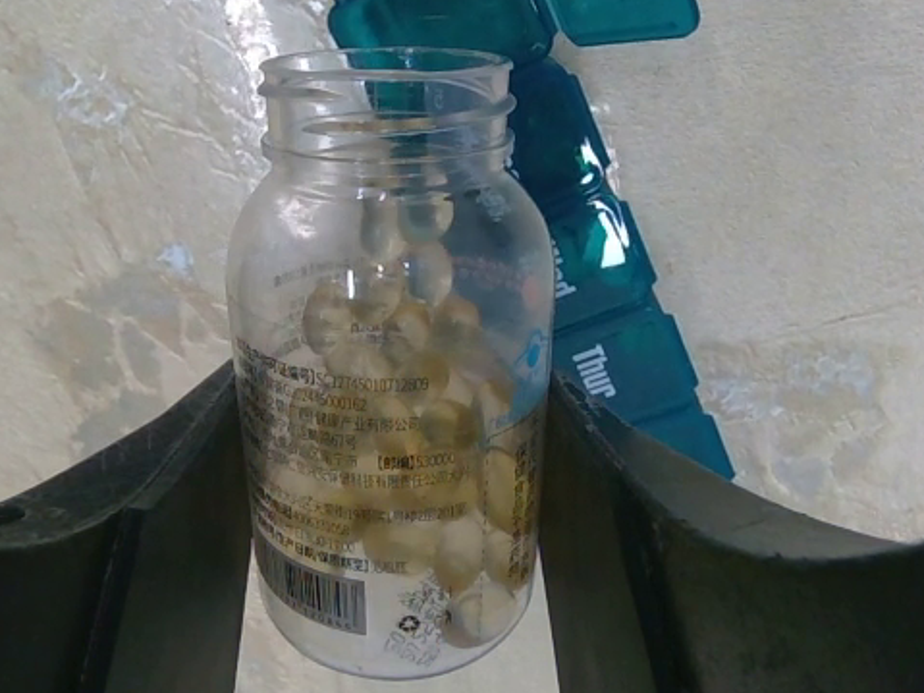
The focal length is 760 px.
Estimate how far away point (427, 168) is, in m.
0.098
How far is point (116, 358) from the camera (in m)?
0.210
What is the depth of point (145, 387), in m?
0.213
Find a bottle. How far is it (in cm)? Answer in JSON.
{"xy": [392, 253], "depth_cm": 9.9}
